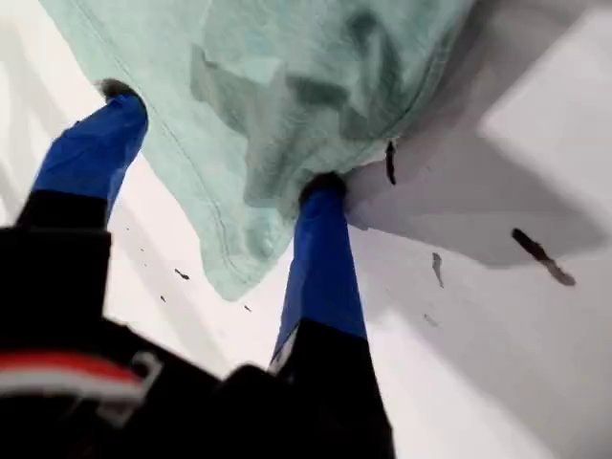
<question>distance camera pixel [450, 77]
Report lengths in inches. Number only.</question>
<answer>4.5</answer>
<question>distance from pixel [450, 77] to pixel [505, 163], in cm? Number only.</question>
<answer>2.5</answer>
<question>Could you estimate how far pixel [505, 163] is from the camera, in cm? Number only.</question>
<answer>11.6</answer>
